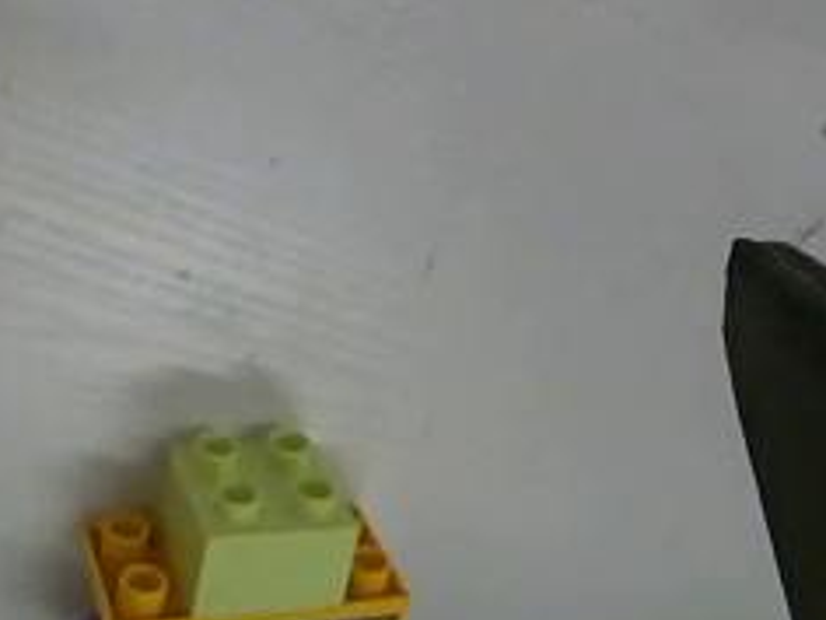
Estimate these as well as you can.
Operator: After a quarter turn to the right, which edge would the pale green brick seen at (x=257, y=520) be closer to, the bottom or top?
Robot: top
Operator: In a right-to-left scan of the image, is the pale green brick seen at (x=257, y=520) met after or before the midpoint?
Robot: after
